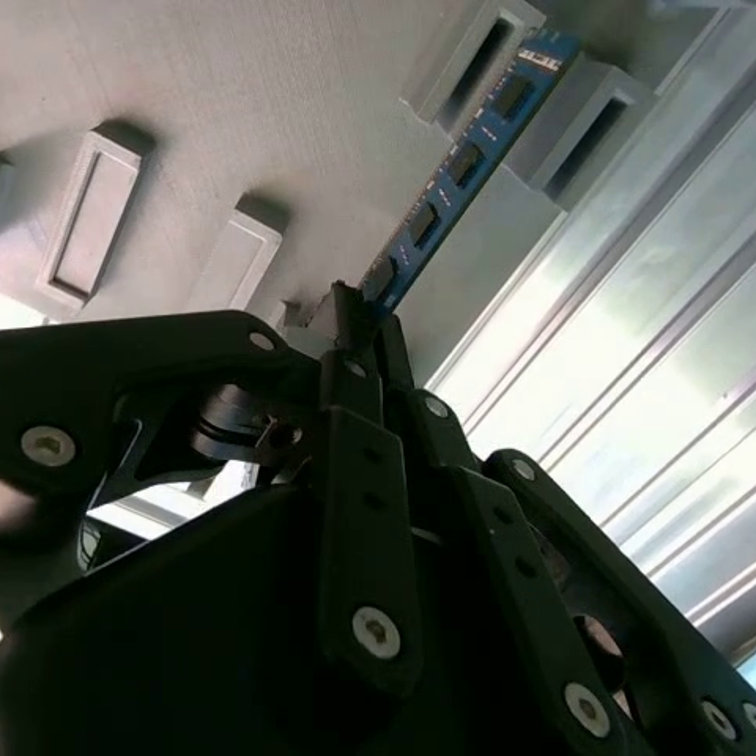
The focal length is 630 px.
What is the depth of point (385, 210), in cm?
19.7
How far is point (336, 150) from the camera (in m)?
0.189
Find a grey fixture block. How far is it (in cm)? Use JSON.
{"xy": [112, 153], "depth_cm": 18.2}
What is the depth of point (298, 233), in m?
0.203
